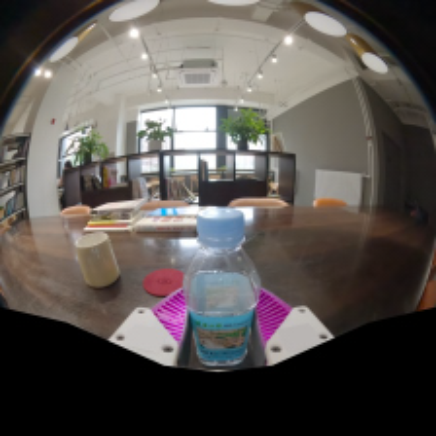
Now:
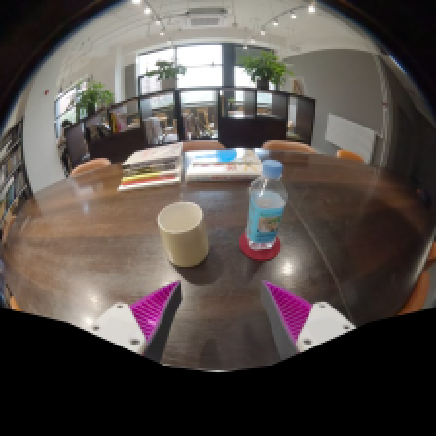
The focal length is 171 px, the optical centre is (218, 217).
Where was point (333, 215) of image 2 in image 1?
[278, 257]
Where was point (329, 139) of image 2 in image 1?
[318, 196]
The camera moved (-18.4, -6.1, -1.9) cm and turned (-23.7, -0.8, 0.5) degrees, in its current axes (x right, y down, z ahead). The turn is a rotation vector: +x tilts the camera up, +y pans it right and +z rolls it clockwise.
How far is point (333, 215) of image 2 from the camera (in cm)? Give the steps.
In image 1: (278, 257)
Lens distortion: too large to triangulate
Depth by eye ≈ 41.4 cm
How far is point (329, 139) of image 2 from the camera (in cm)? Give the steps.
In image 1: (318, 196)
Lens distortion: too large to triangulate
Depth by eye ≈ 299.9 cm
